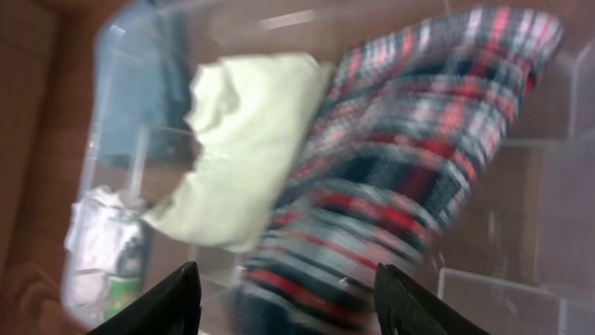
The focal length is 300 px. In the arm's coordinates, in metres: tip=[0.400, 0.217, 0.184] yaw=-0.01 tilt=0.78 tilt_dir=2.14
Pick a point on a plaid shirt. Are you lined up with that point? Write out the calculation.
Plaid shirt: pixel (368, 229)
Where the gripper would land if it went straight down: (401, 245)
Offset right in the picture ≈ 0.008 m (measured in the arm's xy plane; from this camera angle, the point appears left of the landing spot)
Offset up in the picture ≈ 0.015 m
Picture right, in the arm's axes = (cos(yaw), sin(yaw)) = (cos(-0.01), sin(-0.01)) = (1.000, -0.010)
Picture up, in the arm's axes = (-sin(yaw), cos(yaw)) = (0.010, 1.000)
Move = offset right × picture right + offset up × picture up = 0.008 × (1.000, -0.010) + 0.015 × (0.010, 1.000) = (0.008, 0.015) m
Target = tip + move = (0.400, 0.217) + (0.008, 0.015) = (0.408, 0.232) m
Length of the move = √(0.008² + 0.015²) = 0.017 m
Lined up (within 0.02 m)? 0.017 < 0.02, so yes
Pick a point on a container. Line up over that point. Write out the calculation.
Container: pixel (513, 252)
Where the gripper would land if it went straight down: (401, 245)
Offset right in the picture ≈ 0.080 m
Offset up in the picture ≈ -0.002 m
Picture right, in the arm's axes = (cos(yaw), sin(yaw)) = (cos(-0.01), sin(-0.01)) = (1.000, -0.010)
Picture up, in the arm's axes = (-sin(yaw), cos(yaw)) = (0.010, 1.000)
Move = offset right × picture right + offset up × picture up = 0.080 × (1.000, -0.010) + (-0.002) × (0.010, 1.000) = (0.080, -0.003) m
Target = tip + move = (0.400, 0.217) + (0.080, -0.003) = (0.480, 0.214) m
Length of the move = √(0.080² + (-0.003)²) = 0.080 m
Lined up to begin with (within 0.02 m)? 0.080 ≥ 0.02, so no
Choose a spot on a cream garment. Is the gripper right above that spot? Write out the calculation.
Cream garment: pixel (258, 92)
Where the gripper would land if it went straight down: (401, 245)
Offset right in the picture ≈ -0.097 m
Offset up in the picture ≈ 0.129 m
Picture right, in the arm's axes = (cos(yaw), sin(yaw)) = (cos(-0.01), sin(-0.01)) = (1.000, -0.010)
Picture up, in the arm's axes = (-sin(yaw), cos(yaw)) = (0.010, 1.000)
Move = offset right × picture right + offset up × picture up = -0.097 × (1.000, -0.010) + 0.129 × (0.010, 1.000) = (-0.096, 0.130) m
Target = tip + move = (0.400, 0.217) + (-0.096, 0.130) = (0.304, 0.347) m
Length of the move = √((-0.096)² + 0.130²) = 0.162 m
Lined up (within 0.02 m)? 0.162 ≥ 0.02, so no
